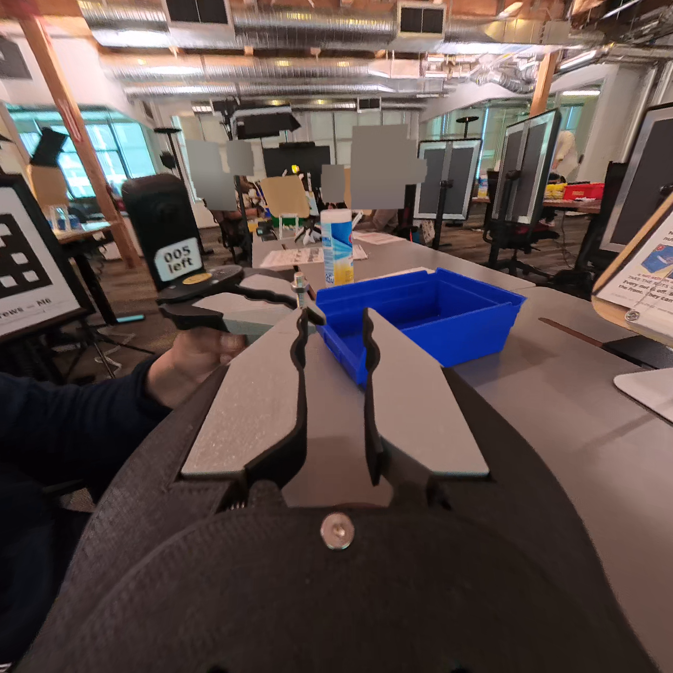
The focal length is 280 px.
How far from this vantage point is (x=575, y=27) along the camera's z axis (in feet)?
14.64

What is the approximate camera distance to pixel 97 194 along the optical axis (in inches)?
157.50

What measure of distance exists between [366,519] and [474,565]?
18 mm

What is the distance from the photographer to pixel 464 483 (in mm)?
61

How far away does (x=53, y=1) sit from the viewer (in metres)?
3.08

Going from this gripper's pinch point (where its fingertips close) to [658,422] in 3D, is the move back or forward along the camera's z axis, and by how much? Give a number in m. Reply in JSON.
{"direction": "forward", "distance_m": 0.190}

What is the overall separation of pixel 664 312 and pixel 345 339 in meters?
0.43

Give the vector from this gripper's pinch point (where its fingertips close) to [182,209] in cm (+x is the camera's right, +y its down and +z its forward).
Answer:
(-12.5, -8.9, 7.6)

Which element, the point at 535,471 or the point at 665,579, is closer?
the point at 535,471

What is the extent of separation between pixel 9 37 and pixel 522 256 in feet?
23.95

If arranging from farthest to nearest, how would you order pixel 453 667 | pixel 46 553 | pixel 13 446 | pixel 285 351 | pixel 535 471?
pixel 13 446
pixel 46 553
pixel 285 351
pixel 535 471
pixel 453 667

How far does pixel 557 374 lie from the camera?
434mm

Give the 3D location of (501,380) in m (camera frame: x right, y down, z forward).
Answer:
(0.252, 0.067, 0.430)

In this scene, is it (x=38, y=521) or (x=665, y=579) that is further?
(x=38, y=521)

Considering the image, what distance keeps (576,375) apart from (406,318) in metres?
0.30

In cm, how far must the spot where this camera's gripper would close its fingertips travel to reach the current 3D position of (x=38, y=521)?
34.1

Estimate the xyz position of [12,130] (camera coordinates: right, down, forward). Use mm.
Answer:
(-4892, -3112, 4267)

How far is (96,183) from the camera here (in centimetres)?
394.5

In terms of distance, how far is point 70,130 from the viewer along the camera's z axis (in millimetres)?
3722

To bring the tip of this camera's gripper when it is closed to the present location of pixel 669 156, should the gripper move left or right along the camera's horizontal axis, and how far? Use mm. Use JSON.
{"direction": "right", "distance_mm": 721}

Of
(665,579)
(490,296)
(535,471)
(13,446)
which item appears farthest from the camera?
(490,296)

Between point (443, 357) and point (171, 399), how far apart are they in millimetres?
375

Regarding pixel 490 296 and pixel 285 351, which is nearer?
pixel 285 351

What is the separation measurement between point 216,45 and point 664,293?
5.01 meters

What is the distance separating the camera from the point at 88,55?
4.05 metres

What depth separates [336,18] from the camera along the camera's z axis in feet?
11.26

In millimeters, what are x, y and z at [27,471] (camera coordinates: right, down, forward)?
(-338, 147, 309)
